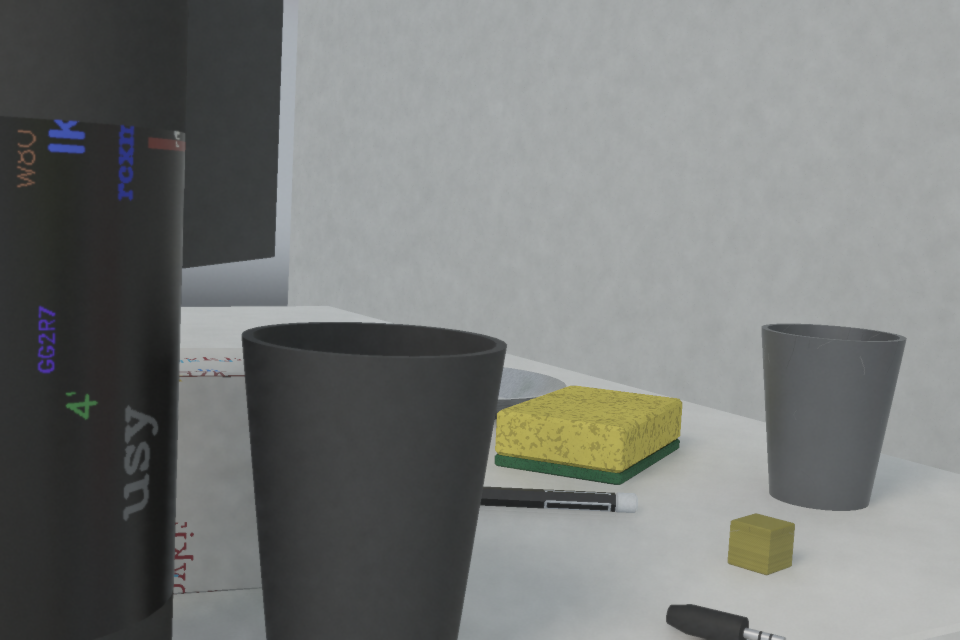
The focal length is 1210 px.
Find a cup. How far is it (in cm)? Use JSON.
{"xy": [827, 411], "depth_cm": 56.9}
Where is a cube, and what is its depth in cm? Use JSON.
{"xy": [761, 543], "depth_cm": 47.4}
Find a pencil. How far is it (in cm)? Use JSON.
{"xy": [559, 499], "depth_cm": 55.1}
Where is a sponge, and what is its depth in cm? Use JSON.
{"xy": [588, 433], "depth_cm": 61.1}
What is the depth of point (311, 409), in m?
0.31
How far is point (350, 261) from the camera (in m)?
5.17
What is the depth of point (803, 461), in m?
0.58
